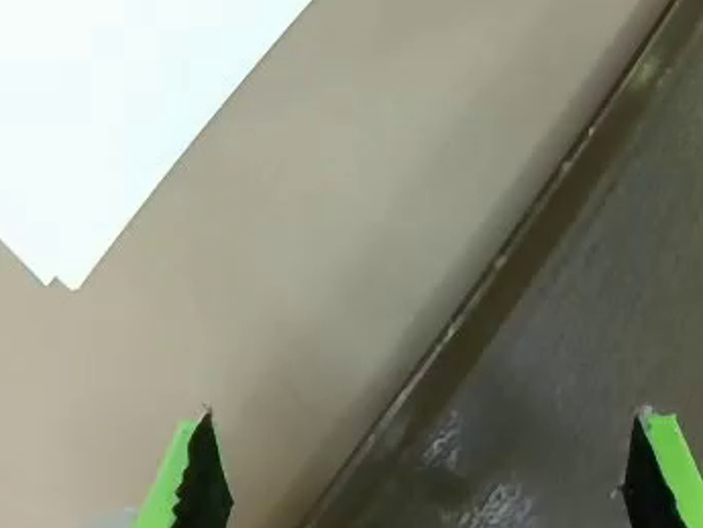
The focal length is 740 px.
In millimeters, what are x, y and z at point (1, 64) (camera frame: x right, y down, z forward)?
(-131, -71, 247)

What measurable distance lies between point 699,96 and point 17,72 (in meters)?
0.246

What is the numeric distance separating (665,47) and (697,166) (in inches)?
1.68

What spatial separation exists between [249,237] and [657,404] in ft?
0.474

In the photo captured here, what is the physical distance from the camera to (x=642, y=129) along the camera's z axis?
0.236 metres

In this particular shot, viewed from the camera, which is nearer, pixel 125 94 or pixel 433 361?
pixel 433 361

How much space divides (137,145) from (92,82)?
1.18 inches

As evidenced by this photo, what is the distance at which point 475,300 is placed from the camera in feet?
0.732

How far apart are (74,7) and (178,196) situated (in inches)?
3.33

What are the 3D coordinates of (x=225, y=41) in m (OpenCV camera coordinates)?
(-0.045, -0.076, 0.248)

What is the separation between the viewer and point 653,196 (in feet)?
0.768

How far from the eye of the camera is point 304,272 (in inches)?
9.40

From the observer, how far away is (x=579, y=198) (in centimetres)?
22.9

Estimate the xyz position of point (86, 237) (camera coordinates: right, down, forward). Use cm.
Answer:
(-8.9, -0.8, 24.0)

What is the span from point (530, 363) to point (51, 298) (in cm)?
15.8

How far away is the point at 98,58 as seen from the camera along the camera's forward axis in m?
0.247

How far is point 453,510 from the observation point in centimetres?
22.2

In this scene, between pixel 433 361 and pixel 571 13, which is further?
pixel 571 13

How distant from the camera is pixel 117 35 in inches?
9.76

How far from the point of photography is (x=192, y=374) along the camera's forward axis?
0.771 ft
